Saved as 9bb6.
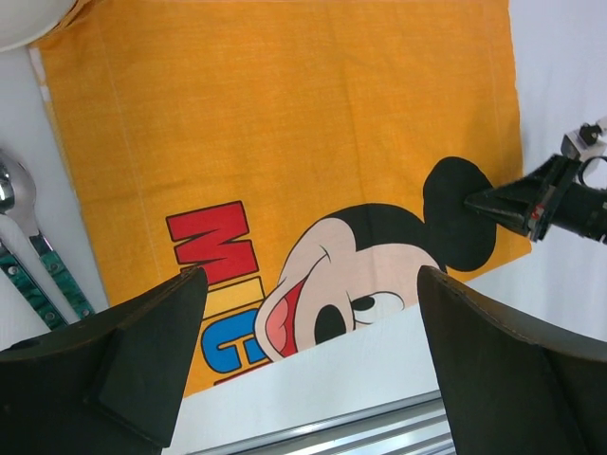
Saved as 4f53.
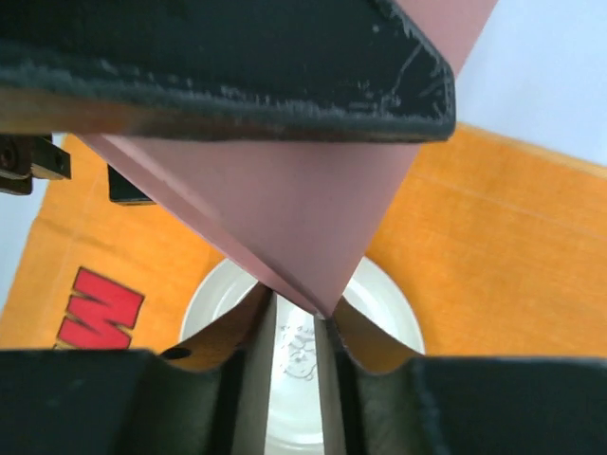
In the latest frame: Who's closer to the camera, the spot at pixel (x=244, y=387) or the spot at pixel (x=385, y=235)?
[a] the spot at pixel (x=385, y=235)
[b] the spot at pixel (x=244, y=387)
b
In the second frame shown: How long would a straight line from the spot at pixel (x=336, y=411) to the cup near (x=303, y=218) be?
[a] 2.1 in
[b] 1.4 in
b
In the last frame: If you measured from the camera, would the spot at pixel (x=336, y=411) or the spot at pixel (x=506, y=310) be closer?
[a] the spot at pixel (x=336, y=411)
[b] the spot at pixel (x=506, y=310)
a
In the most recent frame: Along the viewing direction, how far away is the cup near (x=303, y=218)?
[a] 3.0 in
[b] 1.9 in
a
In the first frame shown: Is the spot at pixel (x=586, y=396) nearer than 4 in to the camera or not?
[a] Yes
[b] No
a
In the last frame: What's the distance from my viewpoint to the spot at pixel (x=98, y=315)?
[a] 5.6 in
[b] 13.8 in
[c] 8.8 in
b
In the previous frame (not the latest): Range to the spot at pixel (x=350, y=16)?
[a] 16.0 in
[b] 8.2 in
a
